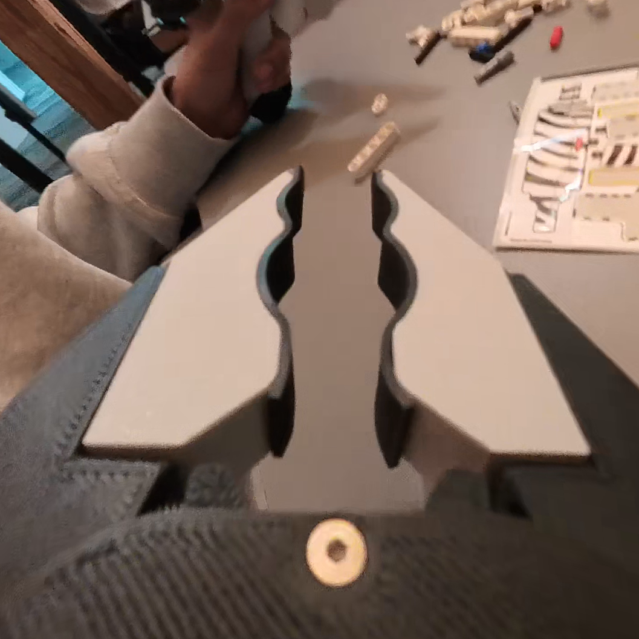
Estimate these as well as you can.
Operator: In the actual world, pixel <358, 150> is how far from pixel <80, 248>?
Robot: 8.7 in
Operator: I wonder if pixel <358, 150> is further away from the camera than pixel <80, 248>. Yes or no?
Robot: No
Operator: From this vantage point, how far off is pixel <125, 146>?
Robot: 13.1 in
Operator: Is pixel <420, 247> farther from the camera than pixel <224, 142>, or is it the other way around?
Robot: Pixel <224, 142>
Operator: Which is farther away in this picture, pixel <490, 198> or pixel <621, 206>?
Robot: Pixel <490, 198>
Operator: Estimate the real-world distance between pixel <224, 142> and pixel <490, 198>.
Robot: 8.2 in
